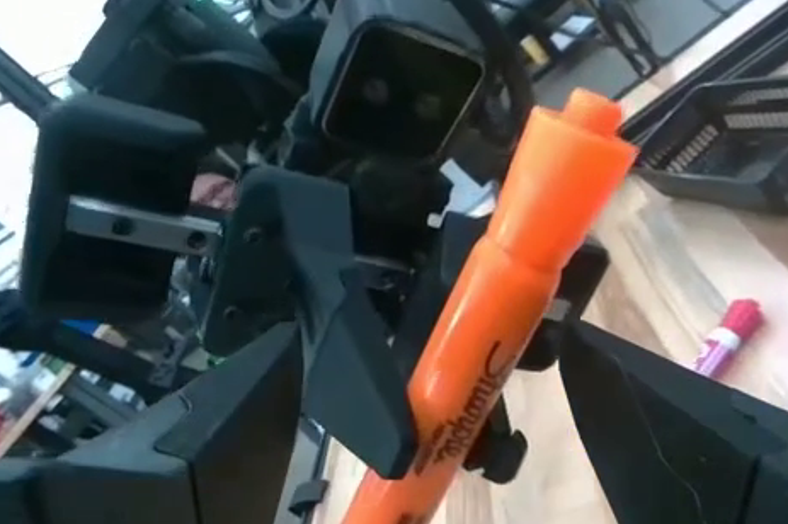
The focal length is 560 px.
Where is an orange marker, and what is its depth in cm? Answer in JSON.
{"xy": [571, 162], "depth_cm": 8.8}
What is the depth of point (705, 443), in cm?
6.6
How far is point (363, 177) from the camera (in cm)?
17.8
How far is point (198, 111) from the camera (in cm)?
22.5
